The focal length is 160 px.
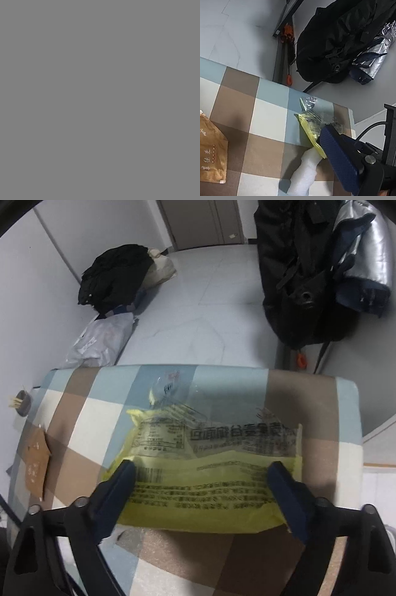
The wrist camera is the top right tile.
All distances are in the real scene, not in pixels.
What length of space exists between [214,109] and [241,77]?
3.09 inches

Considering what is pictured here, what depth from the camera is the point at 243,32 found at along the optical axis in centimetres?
93.8

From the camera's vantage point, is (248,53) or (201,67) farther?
(248,53)

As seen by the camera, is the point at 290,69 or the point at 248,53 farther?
the point at 290,69

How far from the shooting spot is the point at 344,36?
444 millimetres

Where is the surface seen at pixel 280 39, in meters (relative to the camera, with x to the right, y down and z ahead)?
(-0.115, -0.409, 1.077)

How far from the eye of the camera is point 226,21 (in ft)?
2.933

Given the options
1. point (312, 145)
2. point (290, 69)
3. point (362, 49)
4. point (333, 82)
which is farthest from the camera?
point (290, 69)

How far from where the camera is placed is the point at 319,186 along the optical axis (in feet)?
0.896

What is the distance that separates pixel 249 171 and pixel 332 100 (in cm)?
47.5

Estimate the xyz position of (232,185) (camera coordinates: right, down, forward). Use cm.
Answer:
(-8.1, 12.5, 18.6)

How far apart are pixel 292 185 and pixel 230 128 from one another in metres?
0.128

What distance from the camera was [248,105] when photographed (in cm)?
25.3

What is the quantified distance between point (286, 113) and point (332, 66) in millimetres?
262

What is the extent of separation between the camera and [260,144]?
0.240 metres

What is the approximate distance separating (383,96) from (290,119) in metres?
0.317

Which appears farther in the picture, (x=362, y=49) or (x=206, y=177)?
(x=362, y=49)

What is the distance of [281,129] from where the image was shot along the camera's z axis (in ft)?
0.902

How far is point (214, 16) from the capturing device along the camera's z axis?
850mm

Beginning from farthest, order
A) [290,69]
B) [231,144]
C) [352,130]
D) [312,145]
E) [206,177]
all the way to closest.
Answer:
[290,69], [352,130], [312,145], [231,144], [206,177]

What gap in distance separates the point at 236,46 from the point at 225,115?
2.471 feet

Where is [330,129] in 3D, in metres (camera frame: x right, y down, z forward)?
(0.023, 0.022, 0.110)

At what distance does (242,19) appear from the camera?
0.989m
